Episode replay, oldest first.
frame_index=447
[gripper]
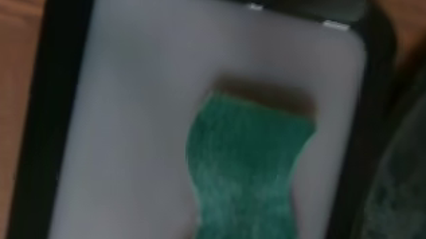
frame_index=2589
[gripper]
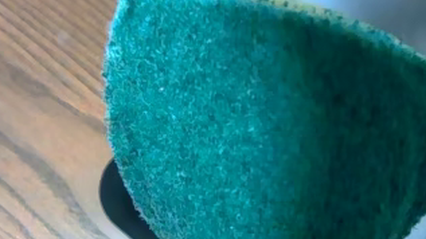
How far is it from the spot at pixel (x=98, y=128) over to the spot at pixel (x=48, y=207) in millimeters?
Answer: 60 mm.
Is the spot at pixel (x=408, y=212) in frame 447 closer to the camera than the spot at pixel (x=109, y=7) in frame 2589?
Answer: Yes.
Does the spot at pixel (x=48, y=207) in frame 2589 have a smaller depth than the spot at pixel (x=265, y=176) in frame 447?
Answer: No.
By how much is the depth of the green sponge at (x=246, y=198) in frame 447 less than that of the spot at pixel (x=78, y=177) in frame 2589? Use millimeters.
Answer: 52 mm.
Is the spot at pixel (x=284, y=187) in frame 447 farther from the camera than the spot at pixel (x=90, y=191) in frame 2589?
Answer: No.
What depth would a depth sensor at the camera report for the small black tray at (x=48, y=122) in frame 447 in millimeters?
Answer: 265 mm.
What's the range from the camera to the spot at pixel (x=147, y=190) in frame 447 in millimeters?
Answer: 279 mm.
